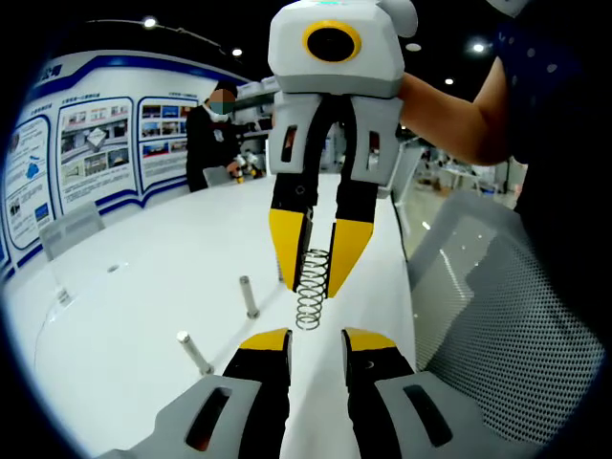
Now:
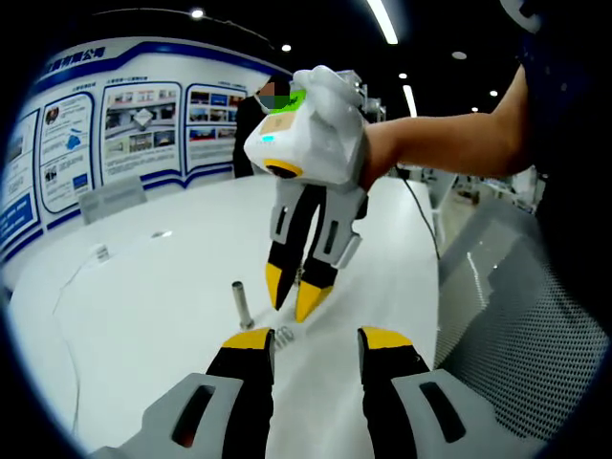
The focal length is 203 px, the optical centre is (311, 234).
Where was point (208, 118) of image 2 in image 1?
[161, 131]
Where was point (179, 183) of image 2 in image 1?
[136, 203]
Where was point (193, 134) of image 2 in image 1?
[146, 150]
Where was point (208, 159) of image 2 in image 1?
[163, 174]
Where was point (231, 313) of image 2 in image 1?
[188, 355]
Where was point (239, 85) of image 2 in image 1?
[190, 95]
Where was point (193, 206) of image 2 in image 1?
[146, 229]
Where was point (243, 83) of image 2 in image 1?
[193, 92]
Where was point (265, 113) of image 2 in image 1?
[214, 121]
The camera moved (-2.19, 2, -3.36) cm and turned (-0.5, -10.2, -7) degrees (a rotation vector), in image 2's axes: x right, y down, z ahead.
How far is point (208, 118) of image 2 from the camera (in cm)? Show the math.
Same point in image 1: (161, 131)
Lens distortion: too large to triangulate
Depth by eye ≈ 186.9 cm
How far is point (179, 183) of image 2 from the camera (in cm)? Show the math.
Same point in image 1: (136, 203)
Lens distortion: too large to triangulate
Depth by eye ≈ 185.7 cm
